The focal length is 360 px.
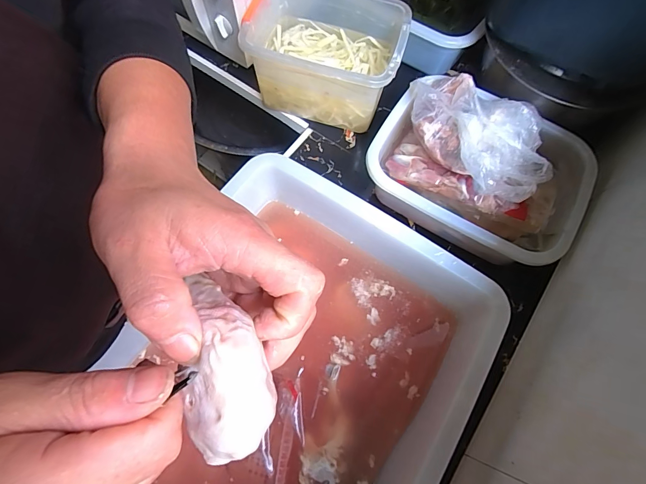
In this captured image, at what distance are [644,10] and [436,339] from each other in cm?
42.4

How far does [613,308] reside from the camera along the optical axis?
17.88 inches

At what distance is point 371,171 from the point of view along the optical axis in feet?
1.708

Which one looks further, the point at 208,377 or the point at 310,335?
the point at 310,335

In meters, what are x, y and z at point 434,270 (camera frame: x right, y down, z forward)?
(0.138, 0.035, 0.444)

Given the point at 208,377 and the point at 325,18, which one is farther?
the point at 325,18

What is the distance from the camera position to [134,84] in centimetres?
21.5

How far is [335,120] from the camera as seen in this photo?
639 millimetres

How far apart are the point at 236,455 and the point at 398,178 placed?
447 mm

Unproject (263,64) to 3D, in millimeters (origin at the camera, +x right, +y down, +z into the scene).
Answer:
(-94, -279, 567)

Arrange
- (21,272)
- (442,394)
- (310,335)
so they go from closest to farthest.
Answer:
(21,272)
(442,394)
(310,335)

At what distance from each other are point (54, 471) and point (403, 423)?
0.393 metres

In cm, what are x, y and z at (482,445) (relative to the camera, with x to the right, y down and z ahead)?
(17.6, 22.5, 39.8)

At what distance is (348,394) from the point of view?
44.4cm

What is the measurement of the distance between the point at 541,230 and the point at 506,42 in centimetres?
27.2

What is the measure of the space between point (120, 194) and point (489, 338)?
387 mm

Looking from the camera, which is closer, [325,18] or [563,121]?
[563,121]

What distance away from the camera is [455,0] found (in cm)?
61.4

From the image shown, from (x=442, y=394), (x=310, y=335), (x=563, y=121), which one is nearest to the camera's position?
(x=442, y=394)

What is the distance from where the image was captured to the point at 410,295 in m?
0.486

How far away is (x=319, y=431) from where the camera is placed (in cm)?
42.8

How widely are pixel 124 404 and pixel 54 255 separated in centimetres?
14.6

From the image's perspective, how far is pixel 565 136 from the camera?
0.516 metres
